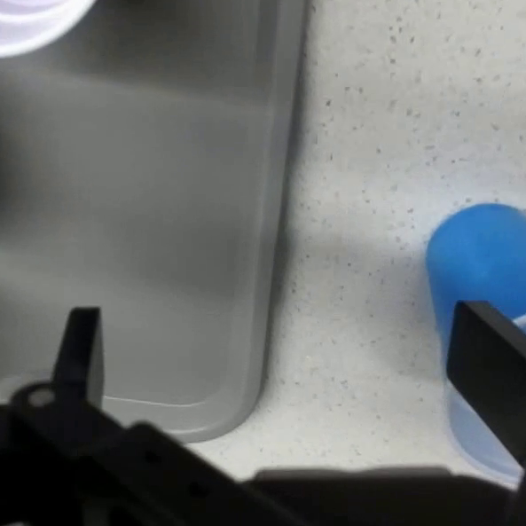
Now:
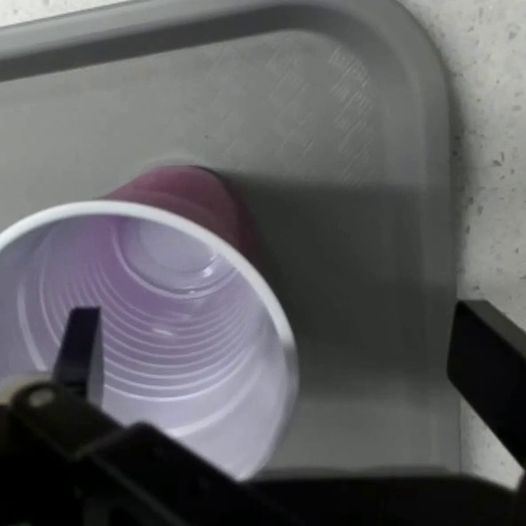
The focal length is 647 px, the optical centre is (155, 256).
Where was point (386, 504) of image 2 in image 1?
on the gripper
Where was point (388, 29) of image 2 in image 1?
out of view
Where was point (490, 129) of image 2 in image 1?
out of view
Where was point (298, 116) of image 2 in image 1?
out of view
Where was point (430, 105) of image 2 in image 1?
out of view
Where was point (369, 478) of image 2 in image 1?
on the gripper
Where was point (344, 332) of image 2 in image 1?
[211, 27]
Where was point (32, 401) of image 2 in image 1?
on the gripper
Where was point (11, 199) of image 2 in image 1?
out of view
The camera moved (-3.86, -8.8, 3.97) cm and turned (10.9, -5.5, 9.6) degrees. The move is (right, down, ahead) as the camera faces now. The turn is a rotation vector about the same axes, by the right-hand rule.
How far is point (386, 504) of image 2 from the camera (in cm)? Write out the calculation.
In image 1: it moves with the camera, so can't triangulate
Estimated depth ≈ 8.8 cm
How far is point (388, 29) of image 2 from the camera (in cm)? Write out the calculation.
In image 1: out of view, so can't triangulate
Estimated depth ≈ 22.8 cm
